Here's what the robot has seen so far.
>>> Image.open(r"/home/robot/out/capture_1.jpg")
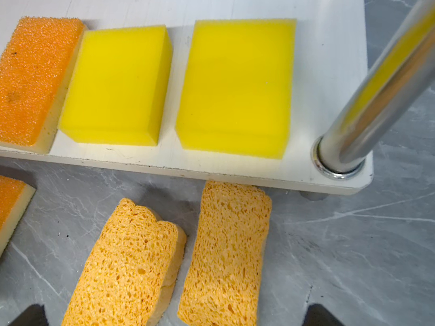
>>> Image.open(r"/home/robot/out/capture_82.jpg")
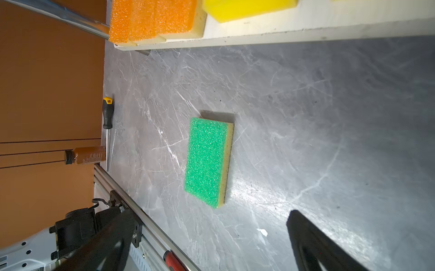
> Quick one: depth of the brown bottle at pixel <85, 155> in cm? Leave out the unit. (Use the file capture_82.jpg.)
50.0
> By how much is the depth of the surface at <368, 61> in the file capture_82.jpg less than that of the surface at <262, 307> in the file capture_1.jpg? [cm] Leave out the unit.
9.1
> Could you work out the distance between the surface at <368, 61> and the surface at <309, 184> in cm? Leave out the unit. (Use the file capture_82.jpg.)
11.8
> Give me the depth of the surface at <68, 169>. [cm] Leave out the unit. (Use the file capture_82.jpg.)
59.1
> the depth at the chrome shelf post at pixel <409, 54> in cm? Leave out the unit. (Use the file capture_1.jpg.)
9.7
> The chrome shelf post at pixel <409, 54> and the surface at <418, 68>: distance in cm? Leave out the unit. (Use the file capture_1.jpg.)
0.5
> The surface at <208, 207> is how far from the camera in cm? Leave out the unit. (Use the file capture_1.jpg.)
21.9
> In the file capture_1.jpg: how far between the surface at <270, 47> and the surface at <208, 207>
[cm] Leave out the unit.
11.7
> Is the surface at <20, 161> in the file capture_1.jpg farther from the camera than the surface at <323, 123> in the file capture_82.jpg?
Yes.
